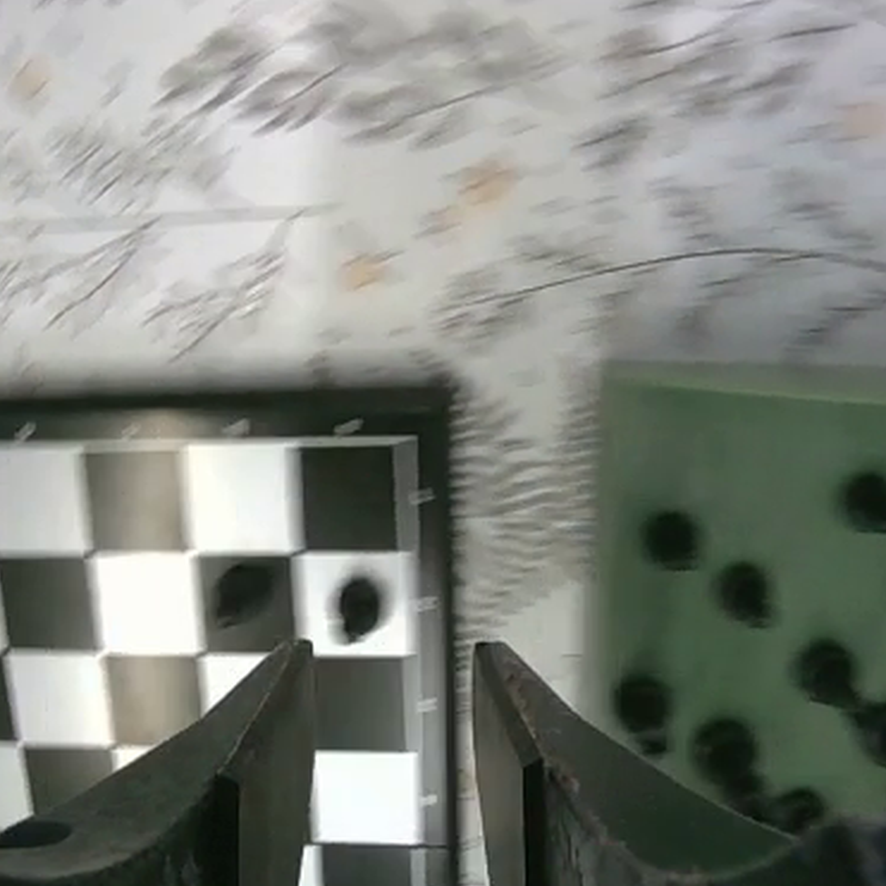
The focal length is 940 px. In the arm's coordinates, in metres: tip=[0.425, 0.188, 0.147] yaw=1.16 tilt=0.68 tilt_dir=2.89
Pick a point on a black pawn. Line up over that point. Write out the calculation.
Black pawn: at (870, 497)
Spot straight below the gripper: (448, 534)
Offset right in the picture ≈ 0.118 m
Offset up in the picture ≈ 0.010 m
Picture right, in the arm's axes = (cos(yaw), sin(yaw)) = (cos(1.16), sin(1.16)) = (0.399, 0.917)
Picture up, in the arm's axes = (-sin(yaw), cos(yaw)) = (-0.917, 0.399)
Move = offset right * picture right + offset up * picture up = 0.118 * (0.399, 0.917) + 0.010 * (-0.917, 0.399) = (0.038, 0.112) m
New position = tip + move = (0.425, 0.188) + (0.038, 0.112) = (0.463, 0.300) m
Length of the move = sqrt(0.038^2 + 0.112^2) = 0.118 m
Lined up before the move (within 0.02 m)? 0.118 >= 0.02, so no
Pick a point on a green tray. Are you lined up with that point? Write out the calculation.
Green tray: at (753, 450)
Spot straight below the gripper: (448, 534)
Offset right in the picture ≈ 0.085 m
Offset up in the picture ≈ 0.023 m
Picture right, in the arm's axes = (cos(yaw), sin(yaw)) = (cos(1.16), sin(1.16)) = (0.399, 0.917)
Picture up, in the arm's axes = (-sin(yaw), cos(yaw)) = (-0.917, 0.399)
Move = offset right * picture right + offset up * picture up = 0.085 * (0.399, 0.917) + 0.023 * (-0.917, 0.399) = (0.013, 0.087) m
New position = tip + move = (0.425, 0.188) + (0.013, 0.087) = (0.438, 0.275) m
Length of the move = sqrt(0.013^2 + 0.087^2) = 0.088 m
Lined up (within 0.02 m)? 0.088 >= 0.02, so no
